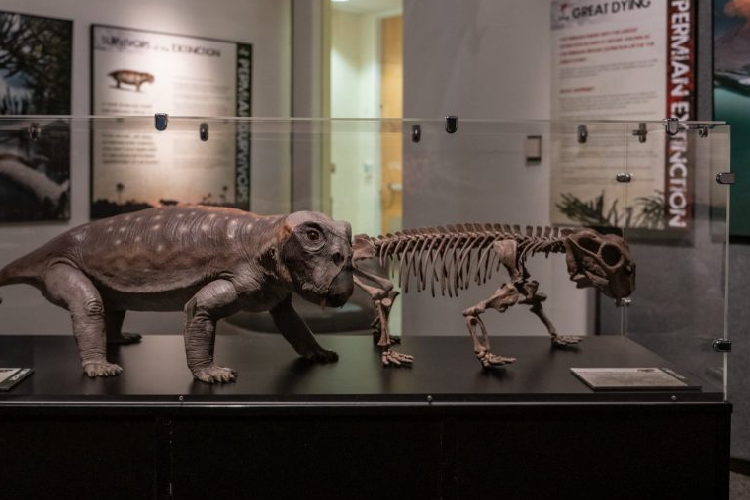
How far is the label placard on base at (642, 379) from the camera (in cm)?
246.5
